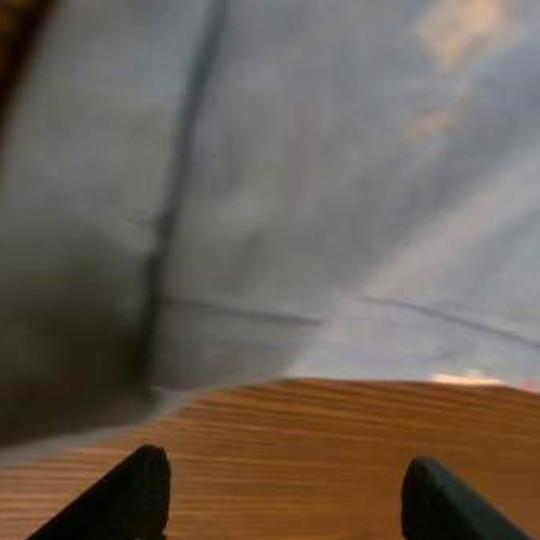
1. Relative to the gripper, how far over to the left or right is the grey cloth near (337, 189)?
The side offset from the fingertips to the grey cloth works out to 1.3 cm right.
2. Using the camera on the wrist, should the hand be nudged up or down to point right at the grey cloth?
Going by the hand-eye camera, the hand must shift toward the grey cloth up.
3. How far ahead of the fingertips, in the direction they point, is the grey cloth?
The axial distance from the jaws to the grey cloth is 6.3 cm.
